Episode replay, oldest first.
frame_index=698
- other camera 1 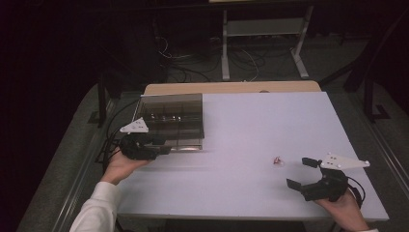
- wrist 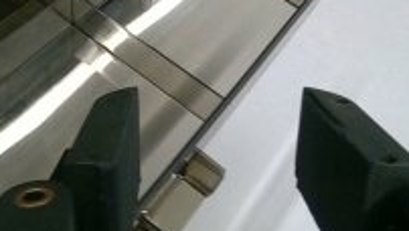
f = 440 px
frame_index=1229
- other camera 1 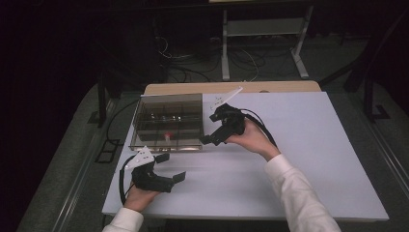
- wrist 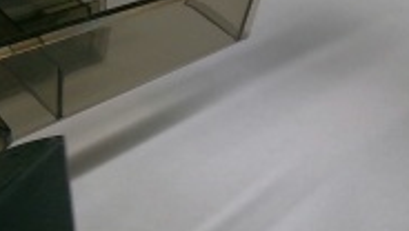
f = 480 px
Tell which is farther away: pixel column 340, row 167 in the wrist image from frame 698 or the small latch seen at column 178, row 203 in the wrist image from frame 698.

small latch seen at column 178, row 203 in the wrist image from frame 698

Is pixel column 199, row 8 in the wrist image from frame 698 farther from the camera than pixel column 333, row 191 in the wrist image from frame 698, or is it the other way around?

pixel column 199, row 8 in the wrist image from frame 698

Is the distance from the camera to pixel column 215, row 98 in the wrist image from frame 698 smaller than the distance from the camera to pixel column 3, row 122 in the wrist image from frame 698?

No.

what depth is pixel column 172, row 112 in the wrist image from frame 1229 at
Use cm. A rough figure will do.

25

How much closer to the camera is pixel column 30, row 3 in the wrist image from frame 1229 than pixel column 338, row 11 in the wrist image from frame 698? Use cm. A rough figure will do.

8

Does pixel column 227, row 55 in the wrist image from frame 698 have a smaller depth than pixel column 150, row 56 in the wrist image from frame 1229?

No.

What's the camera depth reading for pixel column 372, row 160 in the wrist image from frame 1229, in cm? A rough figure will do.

24

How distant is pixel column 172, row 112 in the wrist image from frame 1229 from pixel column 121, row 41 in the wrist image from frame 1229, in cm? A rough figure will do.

12

